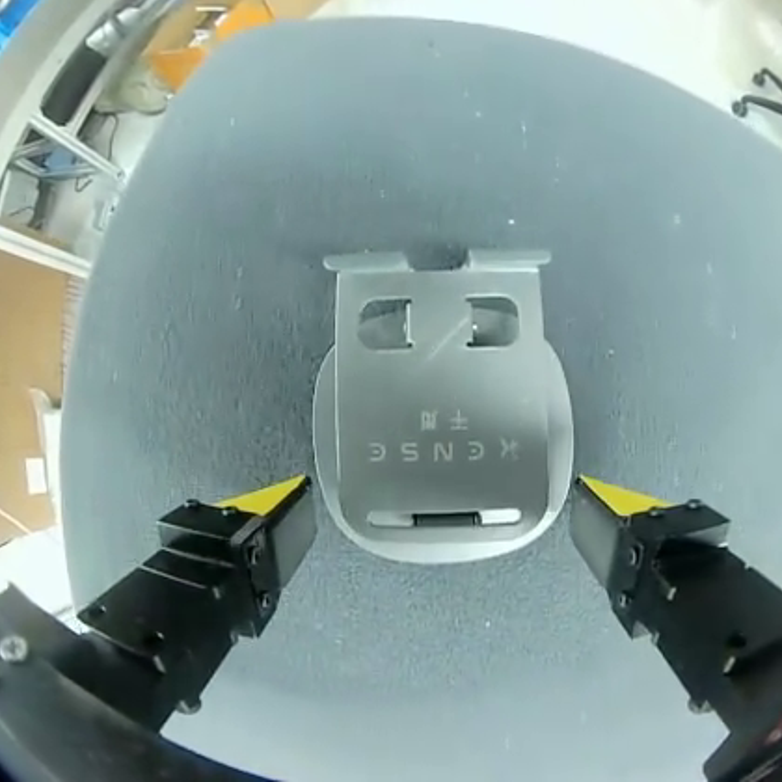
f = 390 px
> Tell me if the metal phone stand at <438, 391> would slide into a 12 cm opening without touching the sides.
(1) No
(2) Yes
2
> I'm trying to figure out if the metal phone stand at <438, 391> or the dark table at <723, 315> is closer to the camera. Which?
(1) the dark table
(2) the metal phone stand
2
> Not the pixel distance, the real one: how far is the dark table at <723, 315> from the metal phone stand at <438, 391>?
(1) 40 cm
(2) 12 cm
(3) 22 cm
2
